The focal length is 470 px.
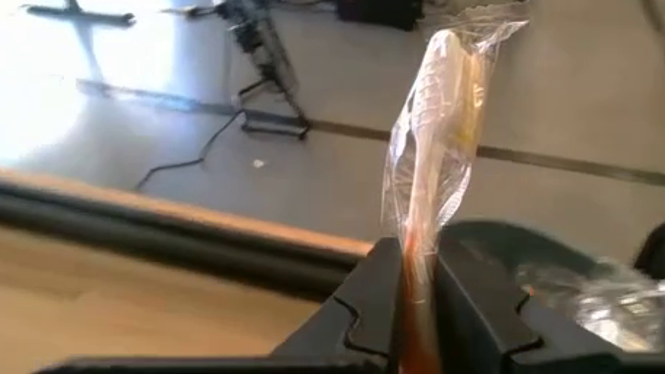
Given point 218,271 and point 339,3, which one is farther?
point 339,3

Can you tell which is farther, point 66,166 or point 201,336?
point 66,166

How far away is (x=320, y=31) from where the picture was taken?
8.412ft

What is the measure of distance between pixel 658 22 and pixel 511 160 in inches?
69.63

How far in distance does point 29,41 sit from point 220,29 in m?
0.978

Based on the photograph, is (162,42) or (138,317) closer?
(138,317)

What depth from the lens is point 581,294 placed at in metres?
0.130

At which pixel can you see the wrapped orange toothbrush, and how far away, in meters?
(413, 253), 0.095 meters

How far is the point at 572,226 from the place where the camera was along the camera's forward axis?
4.613ft

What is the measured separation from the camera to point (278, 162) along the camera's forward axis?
170.2 centimetres

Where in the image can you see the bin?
(563, 293)

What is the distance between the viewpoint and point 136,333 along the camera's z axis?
0.229m

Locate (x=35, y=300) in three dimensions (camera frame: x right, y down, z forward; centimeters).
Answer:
(-14.6, 5.6, 24.8)

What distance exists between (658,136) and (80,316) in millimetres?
2081

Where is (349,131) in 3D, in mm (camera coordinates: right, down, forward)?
(73, -215, 1824)

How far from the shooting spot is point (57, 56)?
2440 millimetres

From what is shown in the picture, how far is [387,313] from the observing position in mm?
69

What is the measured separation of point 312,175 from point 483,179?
592mm

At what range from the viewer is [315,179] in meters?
1.615
